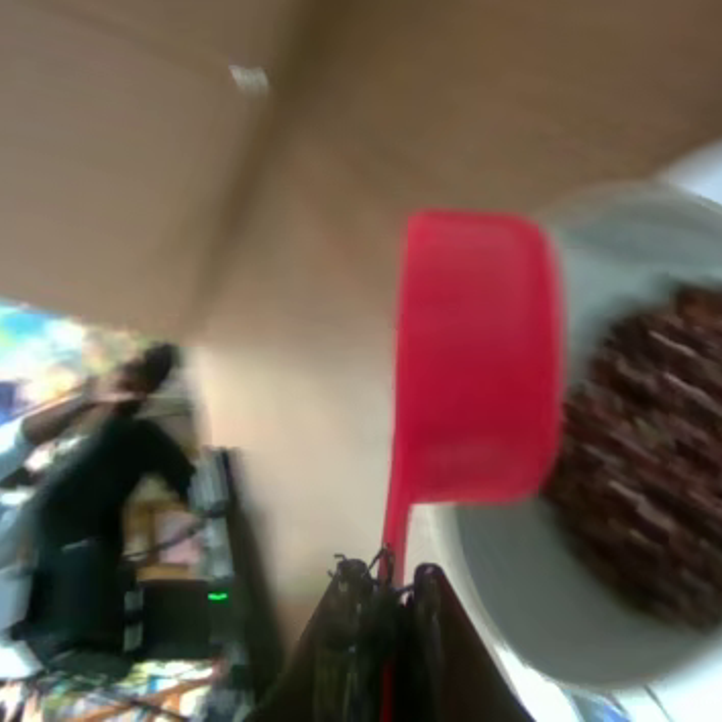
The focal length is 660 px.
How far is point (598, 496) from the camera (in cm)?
19.8
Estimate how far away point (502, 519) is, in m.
0.203
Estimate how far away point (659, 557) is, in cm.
17.7
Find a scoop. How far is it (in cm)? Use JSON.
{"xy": [478, 357], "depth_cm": 9.9}
